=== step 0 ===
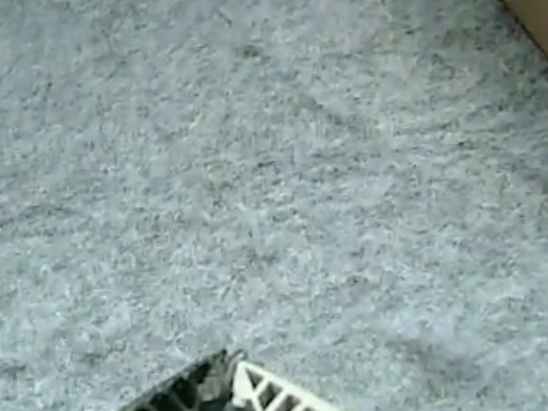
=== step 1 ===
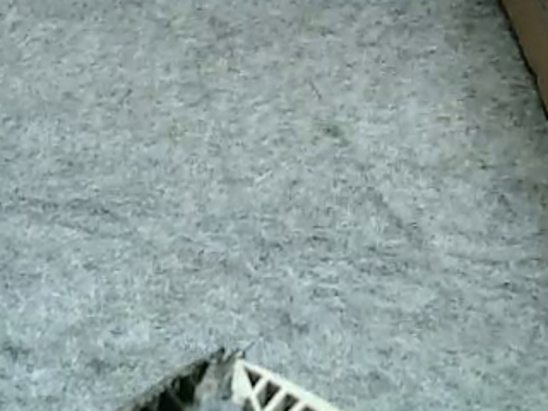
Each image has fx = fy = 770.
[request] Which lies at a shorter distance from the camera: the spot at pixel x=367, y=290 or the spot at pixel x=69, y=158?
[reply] The spot at pixel x=367, y=290.
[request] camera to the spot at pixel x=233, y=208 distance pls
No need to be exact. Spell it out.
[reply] Two hundred twenty-eight millimetres.
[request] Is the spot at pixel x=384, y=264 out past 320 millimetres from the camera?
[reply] Nope.
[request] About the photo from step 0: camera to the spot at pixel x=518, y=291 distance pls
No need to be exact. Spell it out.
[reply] One hundred seventy-two millimetres.
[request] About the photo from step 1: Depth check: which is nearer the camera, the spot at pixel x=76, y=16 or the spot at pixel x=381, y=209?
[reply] The spot at pixel x=381, y=209.
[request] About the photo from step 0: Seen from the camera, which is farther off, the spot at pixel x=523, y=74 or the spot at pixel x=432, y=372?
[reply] The spot at pixel x=523, y=74.
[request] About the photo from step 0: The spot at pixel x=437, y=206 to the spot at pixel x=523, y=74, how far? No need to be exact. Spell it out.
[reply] Forty-one millimetres.
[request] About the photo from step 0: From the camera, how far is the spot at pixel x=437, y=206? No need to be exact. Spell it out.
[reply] One hundred eighty-eight millimetres.
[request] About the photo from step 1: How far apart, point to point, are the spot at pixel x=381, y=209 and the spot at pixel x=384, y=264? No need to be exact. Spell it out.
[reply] Nineteen millimetres.
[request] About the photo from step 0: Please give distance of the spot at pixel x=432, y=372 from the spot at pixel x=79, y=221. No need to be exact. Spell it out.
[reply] One hundred twelve millimetres.
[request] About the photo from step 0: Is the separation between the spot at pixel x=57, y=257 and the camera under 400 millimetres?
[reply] Yep.
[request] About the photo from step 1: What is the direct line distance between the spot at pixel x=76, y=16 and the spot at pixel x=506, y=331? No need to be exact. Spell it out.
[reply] One hundred eighty-eight millimetres.
